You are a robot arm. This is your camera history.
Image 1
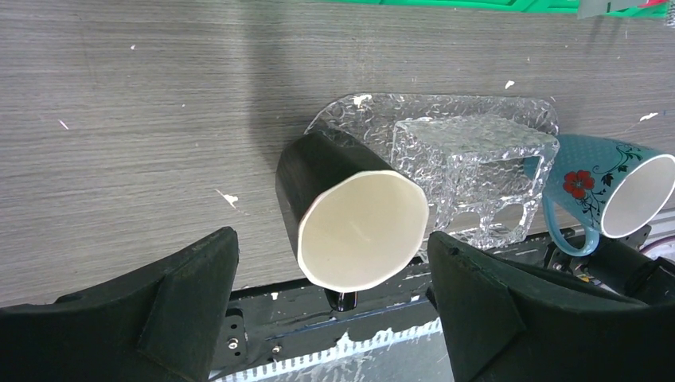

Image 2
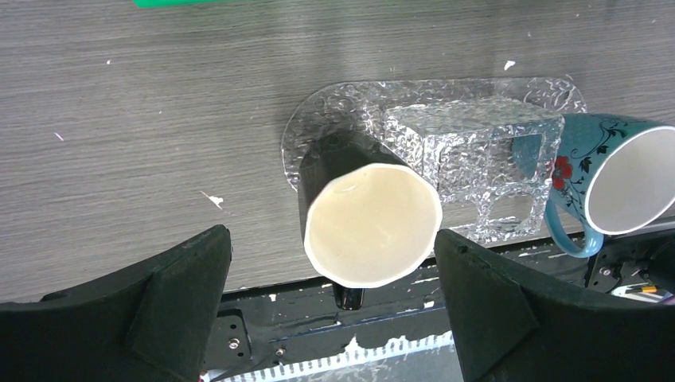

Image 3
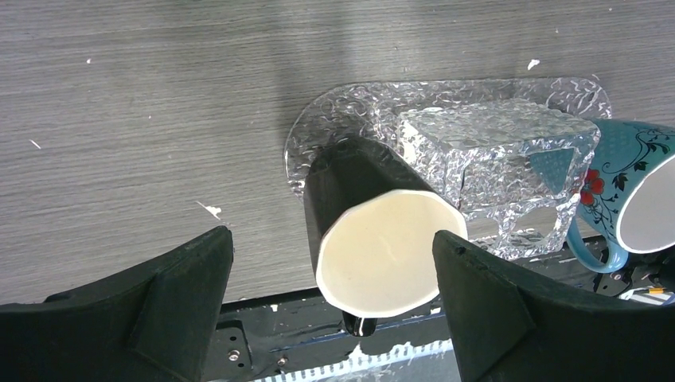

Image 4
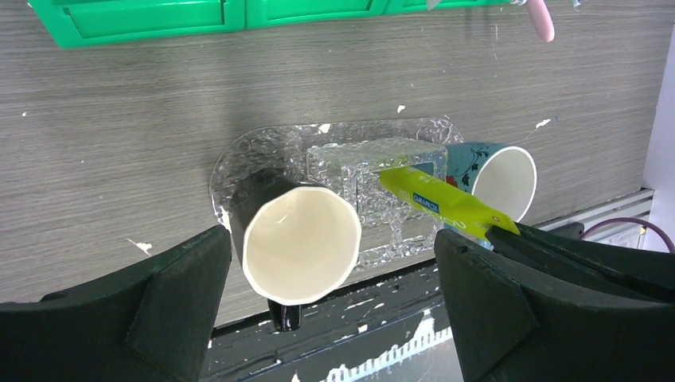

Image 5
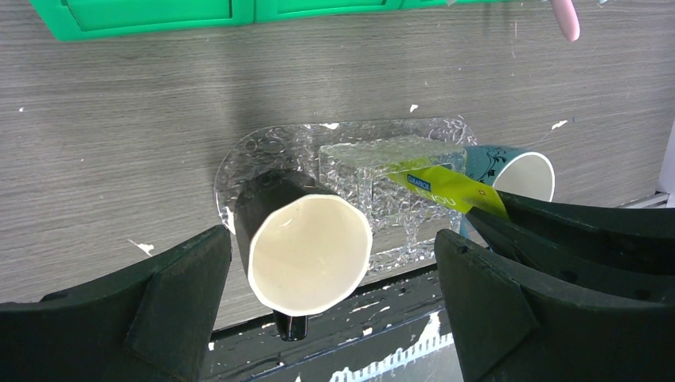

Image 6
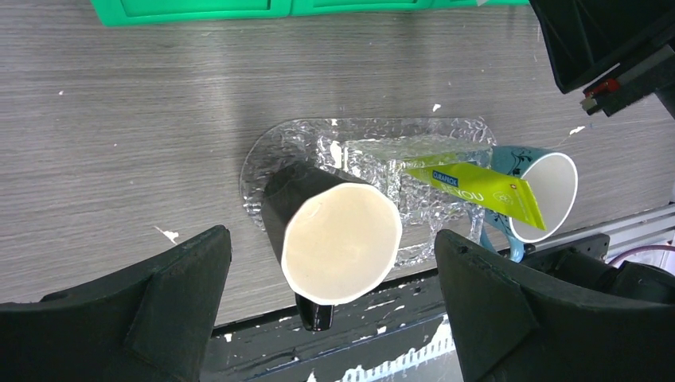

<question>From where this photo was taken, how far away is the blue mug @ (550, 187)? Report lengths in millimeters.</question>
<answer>The picture puts the blue mug @ (550, 187) at a depth of 321 mm.</answer>
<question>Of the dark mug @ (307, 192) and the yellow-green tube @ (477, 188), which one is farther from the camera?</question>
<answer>Given the yellow-green tube @ (477, 188) and the dark mug @ (307, 192), the farther one from the lens is the yellow-green tube.</answer>
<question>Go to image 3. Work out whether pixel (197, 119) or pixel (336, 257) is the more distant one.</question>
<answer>Of pixel (197, 119) and pixel (336, 257), the more remote from the camera is pixel (197, 119).</answer>
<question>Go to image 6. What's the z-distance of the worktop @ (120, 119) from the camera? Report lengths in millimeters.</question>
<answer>The worktop @ (120, 119) sits 251 mm from the camera.</answer>
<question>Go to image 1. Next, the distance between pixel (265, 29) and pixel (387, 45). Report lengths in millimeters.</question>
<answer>The real-world distance between pixel (265, 29) and pixel (387, 45) is approximately 97 mm.</answer>
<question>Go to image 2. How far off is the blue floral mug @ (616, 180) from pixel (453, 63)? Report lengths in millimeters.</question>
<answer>From pixel (453, 63) to the blue floral mug @ (616, 180) it is 164 mm.</answer>
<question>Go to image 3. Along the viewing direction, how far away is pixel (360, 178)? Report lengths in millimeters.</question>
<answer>From the lens, pixel (360, 178) is about 181 mm away.</answer>
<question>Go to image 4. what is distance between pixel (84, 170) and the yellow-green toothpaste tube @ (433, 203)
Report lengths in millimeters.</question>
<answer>The yellow-green toothpaste tube @ (433, 203) lies at a distance from pixel (84, 170) of about 267 mm.</answer>
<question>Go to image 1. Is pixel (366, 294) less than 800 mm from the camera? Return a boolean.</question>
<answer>true</answer>
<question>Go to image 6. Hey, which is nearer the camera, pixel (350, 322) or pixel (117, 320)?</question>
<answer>Looking at pixel (350, 322) and pixel (117, 320), what sits nearer the lens is pixel (117, 320).</answer>
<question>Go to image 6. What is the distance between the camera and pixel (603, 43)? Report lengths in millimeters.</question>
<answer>The distance from the camera to pixel (603, 43) is 185 mm.</answer>
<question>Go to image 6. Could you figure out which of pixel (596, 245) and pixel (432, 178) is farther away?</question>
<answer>Measured from the camera, the farther of pixel (596, 245) and pixel (432, 178) is pixel (596, 245).</answer>
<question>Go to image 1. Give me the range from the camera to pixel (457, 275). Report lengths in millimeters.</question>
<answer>The estimated depth of pixel (457, 275) from the camera is 113 mm.</answer>
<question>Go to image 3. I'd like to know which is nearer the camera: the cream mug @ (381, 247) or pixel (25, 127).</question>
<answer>The cream mug @ (381, 247) and pixel (25, 127) differ in depth, and the closer of them is the cream mug @ (381, 247).</answer>
